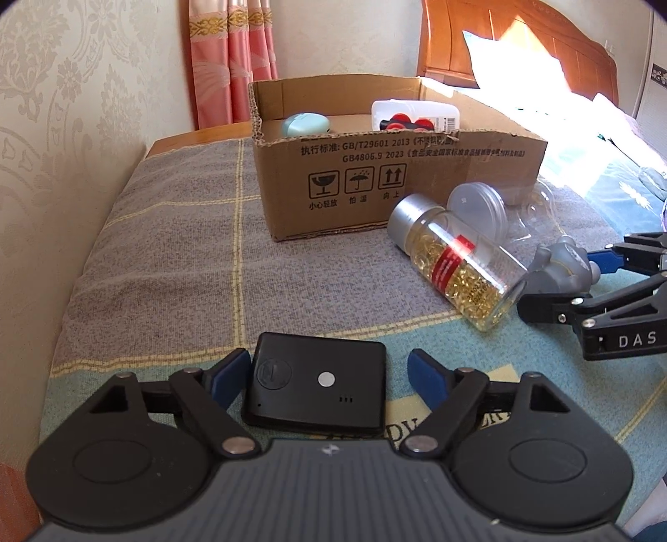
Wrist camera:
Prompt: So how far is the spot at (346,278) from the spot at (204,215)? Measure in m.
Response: That's roughly 0.131 metres.

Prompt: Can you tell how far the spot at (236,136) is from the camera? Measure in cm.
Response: Its depth is about 36.3 centimetres.

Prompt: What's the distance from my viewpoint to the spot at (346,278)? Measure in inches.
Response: Maybe 7.8 inches.

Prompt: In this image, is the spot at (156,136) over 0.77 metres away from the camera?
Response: No.

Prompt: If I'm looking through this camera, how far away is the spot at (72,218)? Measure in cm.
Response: 19.5 centimetres.

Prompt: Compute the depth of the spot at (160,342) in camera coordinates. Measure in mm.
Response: Close to 163 millimetres.

